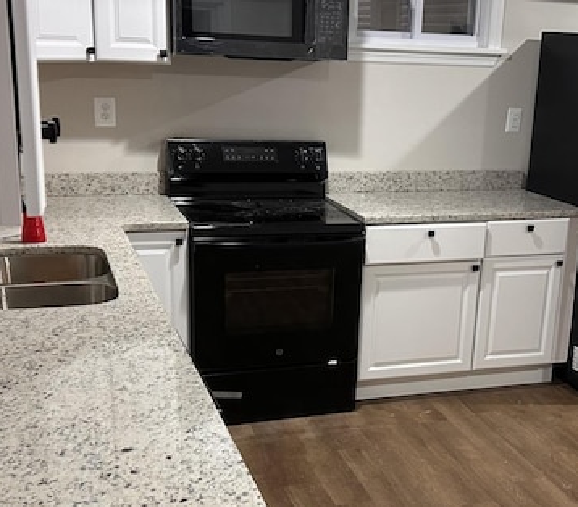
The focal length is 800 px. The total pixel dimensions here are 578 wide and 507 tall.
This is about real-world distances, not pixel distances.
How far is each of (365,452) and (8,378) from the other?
6.15 ft

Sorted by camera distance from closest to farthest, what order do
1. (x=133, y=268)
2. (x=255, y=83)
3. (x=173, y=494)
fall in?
(x=173, y=494), (x=133, y=268), (x=255, y=83)

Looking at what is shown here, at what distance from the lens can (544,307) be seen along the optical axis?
3740 mm

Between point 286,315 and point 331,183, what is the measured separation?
33.9 inches

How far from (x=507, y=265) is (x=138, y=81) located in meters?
1.84

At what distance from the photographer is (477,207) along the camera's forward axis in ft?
11.8

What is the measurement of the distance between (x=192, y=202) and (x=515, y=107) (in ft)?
5.79

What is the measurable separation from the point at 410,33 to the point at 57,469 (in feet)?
10.5

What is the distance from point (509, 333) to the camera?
372 centimetres

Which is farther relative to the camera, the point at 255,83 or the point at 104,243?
the point at 255,83

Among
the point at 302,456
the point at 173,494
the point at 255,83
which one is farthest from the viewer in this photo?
the point at 255,83

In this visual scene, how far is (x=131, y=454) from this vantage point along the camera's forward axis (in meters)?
1.26

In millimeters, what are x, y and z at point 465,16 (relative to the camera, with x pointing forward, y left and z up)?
(4024, -874, 1163)

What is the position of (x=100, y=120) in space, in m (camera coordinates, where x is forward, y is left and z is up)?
(3.50, 0.81, 0.57)

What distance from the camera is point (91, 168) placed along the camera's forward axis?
11.6 feet

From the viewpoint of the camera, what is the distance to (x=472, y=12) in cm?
402

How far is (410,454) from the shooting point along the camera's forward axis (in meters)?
3.13

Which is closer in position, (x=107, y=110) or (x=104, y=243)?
(x=104, y=243)

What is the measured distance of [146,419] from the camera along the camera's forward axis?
1.39 m

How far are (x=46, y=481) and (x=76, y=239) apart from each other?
65.2 inches

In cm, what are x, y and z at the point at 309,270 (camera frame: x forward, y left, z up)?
(329, -8, -7)

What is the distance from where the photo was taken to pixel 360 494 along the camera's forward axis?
281cm

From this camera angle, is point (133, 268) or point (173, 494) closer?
point (173, 494)
